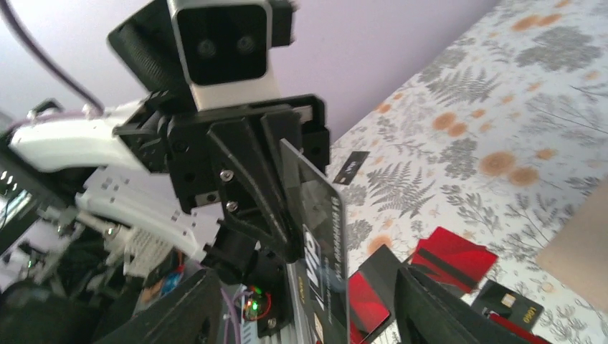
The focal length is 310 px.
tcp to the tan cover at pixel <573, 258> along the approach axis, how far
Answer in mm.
151
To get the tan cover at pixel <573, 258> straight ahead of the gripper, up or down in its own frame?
down
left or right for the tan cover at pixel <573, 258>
right
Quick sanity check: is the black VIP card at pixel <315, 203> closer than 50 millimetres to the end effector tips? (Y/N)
Y.
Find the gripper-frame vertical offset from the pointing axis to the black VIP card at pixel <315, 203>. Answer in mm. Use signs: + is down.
-23
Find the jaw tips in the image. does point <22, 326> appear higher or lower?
Lower.
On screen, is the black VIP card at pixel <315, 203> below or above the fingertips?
Above.
